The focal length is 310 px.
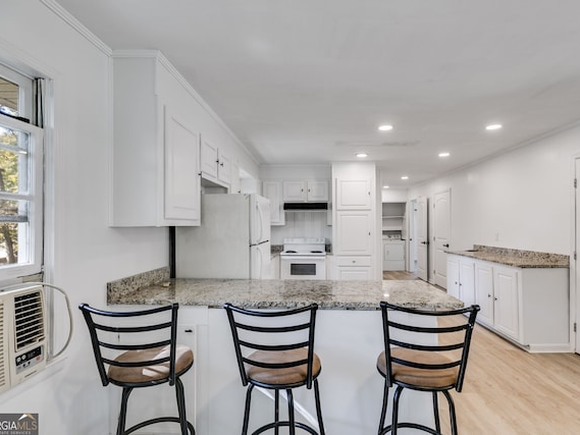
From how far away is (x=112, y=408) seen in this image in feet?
6.25

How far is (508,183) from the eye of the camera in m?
4.11

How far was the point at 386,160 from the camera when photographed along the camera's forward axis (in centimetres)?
482

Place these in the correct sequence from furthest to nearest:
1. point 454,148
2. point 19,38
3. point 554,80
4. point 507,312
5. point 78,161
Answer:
1. point 454,148
2. point 507,312
3. point 554,80
4. point 78,161
5. point 19,38

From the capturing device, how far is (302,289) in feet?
7.02

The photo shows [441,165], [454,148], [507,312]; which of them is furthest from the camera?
[441,165]

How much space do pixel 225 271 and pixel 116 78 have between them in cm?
159

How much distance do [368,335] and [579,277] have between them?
105 inches

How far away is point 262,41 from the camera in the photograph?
1716 millimetres

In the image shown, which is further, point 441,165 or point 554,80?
point 441,165

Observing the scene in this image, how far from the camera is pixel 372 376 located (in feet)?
5.95

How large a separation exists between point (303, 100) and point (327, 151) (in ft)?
5.88

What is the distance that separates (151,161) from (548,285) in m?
3.84

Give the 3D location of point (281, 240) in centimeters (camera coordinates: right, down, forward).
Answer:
(-13, 40, 539)

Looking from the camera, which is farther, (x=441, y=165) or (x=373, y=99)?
(x=441, y=165)

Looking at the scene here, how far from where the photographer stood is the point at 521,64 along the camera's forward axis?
1.92 meters

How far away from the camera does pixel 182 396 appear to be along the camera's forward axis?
1.53 metres

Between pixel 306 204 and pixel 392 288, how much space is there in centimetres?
312

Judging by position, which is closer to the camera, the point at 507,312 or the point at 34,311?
the point at 34,311

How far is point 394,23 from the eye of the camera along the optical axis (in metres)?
1.54

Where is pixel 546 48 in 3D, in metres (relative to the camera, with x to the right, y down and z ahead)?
(1.47, -0.96, 1.73)

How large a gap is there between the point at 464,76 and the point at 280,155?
2.80 metres

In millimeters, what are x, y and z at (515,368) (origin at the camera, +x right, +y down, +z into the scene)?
(2081, 1391, 2809)
